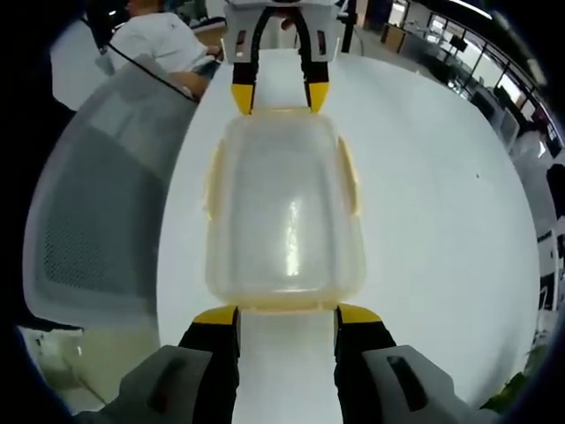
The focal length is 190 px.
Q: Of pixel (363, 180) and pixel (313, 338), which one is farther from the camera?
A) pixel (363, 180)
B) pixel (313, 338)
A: A
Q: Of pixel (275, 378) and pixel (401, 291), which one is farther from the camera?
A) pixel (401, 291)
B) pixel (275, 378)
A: A
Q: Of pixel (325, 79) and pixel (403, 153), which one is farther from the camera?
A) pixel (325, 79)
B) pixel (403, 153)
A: B
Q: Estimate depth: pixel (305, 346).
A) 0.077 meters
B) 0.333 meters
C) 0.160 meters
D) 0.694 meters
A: C
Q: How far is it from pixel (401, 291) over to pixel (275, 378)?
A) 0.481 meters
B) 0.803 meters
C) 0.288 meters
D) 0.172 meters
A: D
